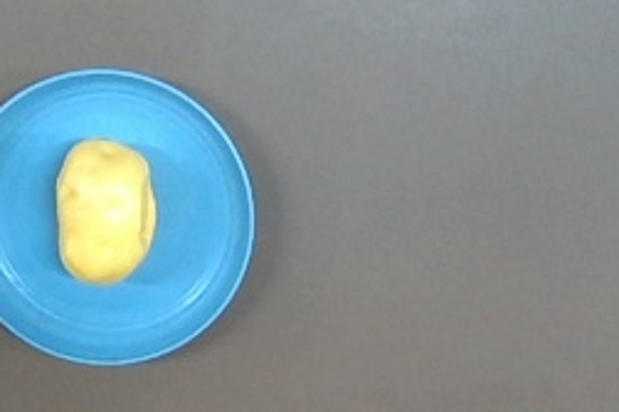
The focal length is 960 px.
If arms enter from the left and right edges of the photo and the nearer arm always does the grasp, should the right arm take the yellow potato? No
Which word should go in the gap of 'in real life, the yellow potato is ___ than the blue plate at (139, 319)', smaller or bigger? Smaller
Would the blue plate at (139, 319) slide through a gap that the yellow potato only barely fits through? No
